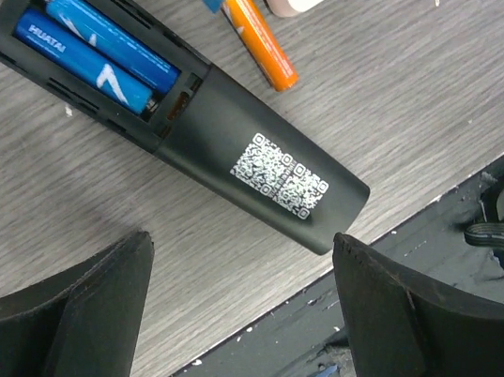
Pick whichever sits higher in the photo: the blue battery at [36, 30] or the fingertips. the blue battery at [36, 30]
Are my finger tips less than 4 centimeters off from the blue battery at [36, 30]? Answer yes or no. no
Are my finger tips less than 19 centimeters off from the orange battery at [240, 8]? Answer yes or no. yes
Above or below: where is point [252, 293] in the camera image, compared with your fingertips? below
